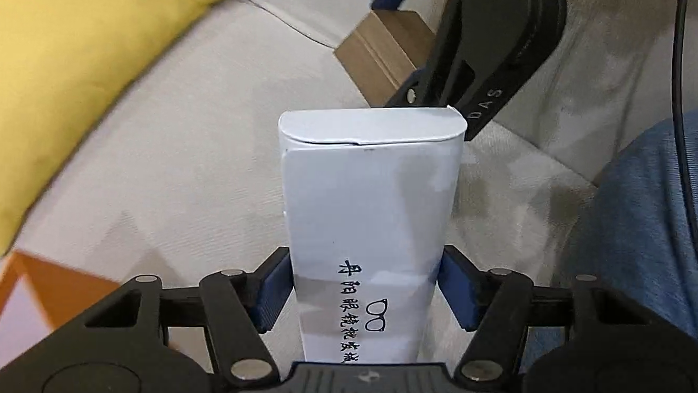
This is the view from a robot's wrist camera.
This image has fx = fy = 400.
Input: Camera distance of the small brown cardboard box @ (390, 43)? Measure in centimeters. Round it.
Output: about 24 cm
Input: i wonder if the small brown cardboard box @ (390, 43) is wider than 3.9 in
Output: no
